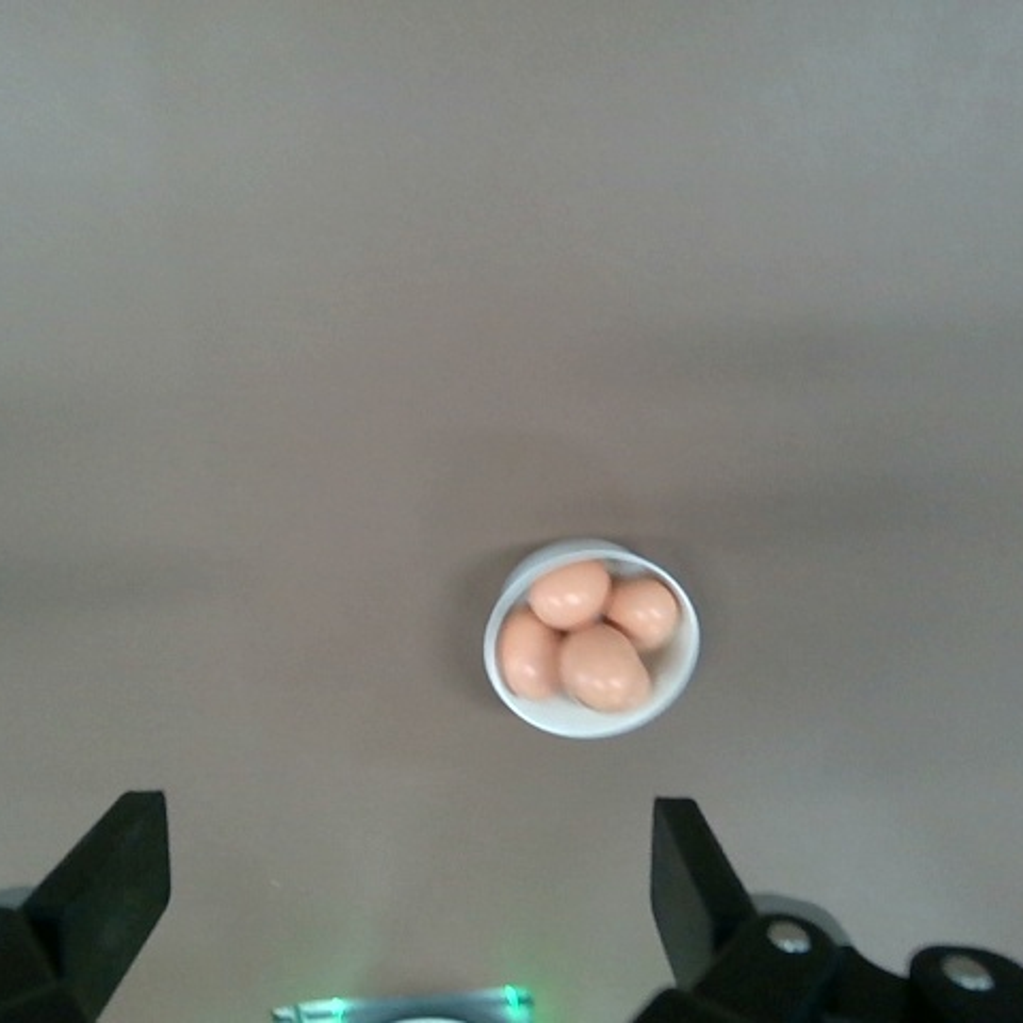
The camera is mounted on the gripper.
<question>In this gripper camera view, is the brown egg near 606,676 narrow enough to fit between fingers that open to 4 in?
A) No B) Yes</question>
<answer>B</answer>
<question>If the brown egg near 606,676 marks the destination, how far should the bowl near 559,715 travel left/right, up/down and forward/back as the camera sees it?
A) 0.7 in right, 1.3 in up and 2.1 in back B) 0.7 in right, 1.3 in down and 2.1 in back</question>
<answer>A</answer>
